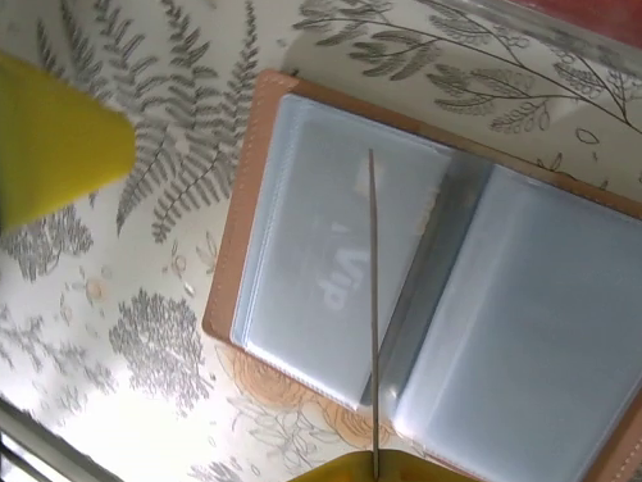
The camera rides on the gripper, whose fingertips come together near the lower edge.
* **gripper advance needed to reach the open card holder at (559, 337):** 0.055 meters
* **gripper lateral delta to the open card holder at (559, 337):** right 0.055 meters
